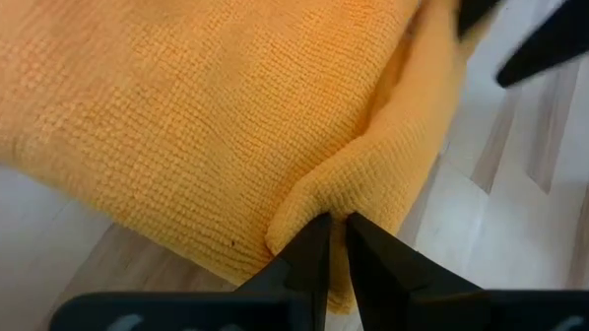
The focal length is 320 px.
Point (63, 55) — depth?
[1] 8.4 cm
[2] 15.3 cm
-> [1]
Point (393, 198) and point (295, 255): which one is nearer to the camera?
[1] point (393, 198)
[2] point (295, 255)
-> [2]
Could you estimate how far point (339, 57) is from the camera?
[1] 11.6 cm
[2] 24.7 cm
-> [1]
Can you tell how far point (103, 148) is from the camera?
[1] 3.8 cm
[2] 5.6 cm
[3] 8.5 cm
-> [3]
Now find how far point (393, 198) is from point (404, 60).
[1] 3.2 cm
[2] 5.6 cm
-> [2]
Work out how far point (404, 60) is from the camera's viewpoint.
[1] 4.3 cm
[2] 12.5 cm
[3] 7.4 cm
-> [2]
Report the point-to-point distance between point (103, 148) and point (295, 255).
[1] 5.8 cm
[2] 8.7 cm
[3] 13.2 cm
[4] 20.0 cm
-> [1]
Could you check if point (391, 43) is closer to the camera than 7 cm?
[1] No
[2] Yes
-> [1]
